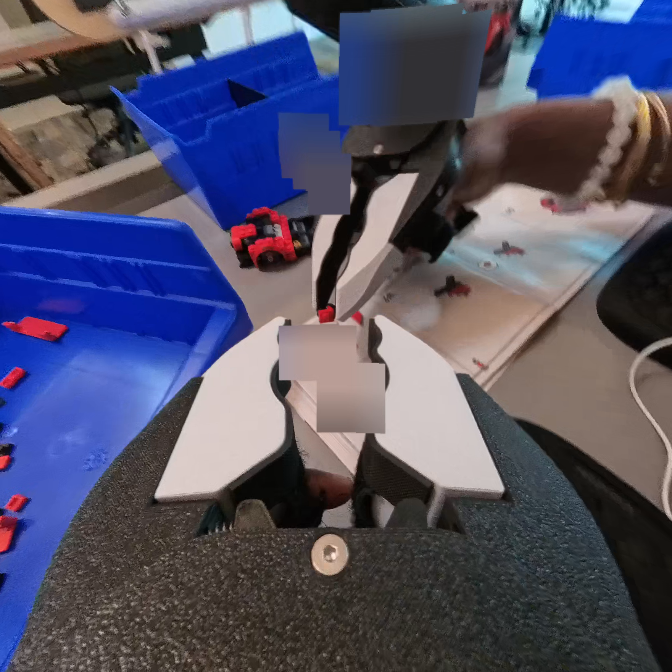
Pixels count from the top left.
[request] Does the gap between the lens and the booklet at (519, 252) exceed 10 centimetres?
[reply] yes
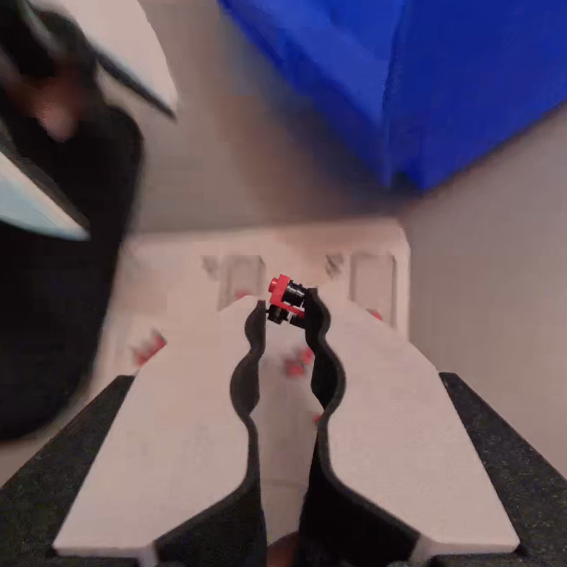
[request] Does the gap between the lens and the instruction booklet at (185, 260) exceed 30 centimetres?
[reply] no
